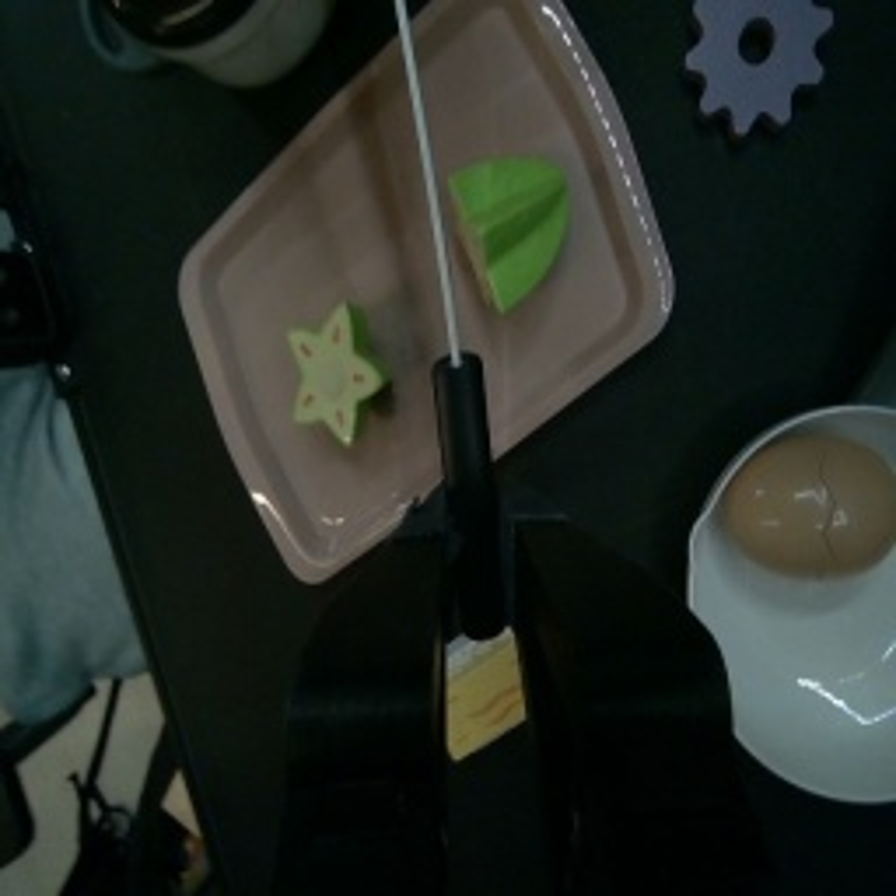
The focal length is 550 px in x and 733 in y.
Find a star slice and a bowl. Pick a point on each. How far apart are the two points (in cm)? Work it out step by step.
Star slice: pixel (337, 372), depth ≈ 24.3 cm
Bowl: pixel (841, 666), depth ≈ 22.7 cm
Offset in the image plane ≈ 23.3 cm
Depth offset = 24.3 − 22.7 = 1.6 cm
Straight-line distance = √(offset in the image plane² + depth offset²) = √(23.3² + 1.6²) = 23.4 cm
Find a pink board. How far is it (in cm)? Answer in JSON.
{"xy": [596, 141], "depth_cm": 23.3}
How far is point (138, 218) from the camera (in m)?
0.301
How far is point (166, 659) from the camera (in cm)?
31.6
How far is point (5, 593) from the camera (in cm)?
48.0
